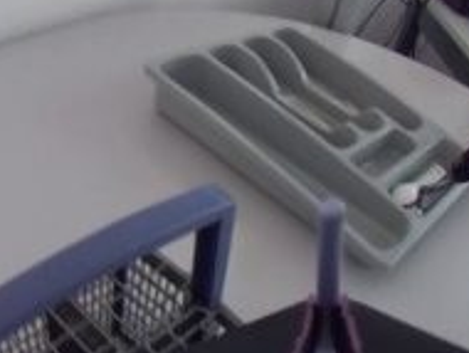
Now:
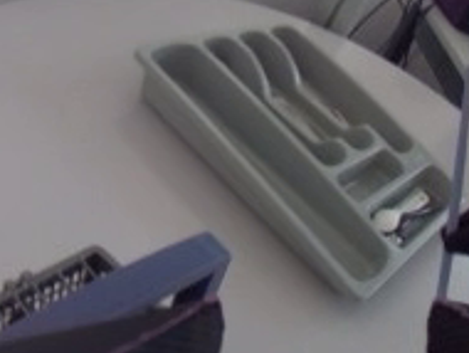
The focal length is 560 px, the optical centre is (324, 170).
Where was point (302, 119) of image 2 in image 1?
[312, 111]
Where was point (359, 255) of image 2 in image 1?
[380, 227]
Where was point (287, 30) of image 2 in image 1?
[289, 32]
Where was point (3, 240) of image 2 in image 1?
[39, 249]
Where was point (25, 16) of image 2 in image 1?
[38, 49]
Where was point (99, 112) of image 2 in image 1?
[118, 126]
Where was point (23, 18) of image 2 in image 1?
[36, 52]
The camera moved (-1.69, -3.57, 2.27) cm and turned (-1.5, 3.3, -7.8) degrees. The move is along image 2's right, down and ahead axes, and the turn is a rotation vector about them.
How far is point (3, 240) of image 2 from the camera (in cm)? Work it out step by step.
In image 1: (39, 249)
Lens distortion: too large to triangulate
Depth by eye ≈ 40.7 cm
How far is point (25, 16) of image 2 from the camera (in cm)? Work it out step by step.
In image 1: (38, 49)
Lens distortion: too large to triangulate
Depth by eye ≈ 62.7 cm
